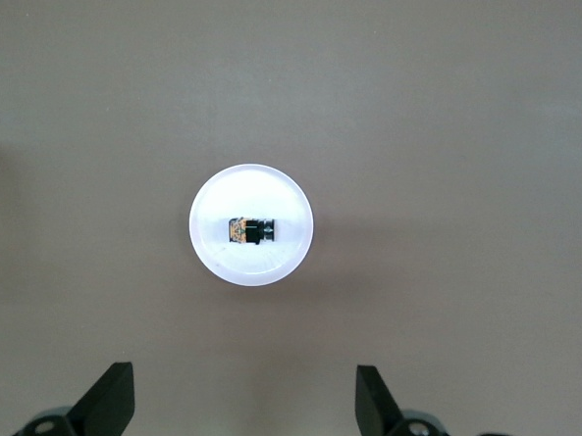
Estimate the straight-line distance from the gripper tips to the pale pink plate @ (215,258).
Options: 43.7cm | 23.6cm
43.7cm
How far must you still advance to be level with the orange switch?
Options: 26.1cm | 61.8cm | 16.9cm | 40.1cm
40.1cm
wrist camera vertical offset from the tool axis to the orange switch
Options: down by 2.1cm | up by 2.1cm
up by 2.1cm
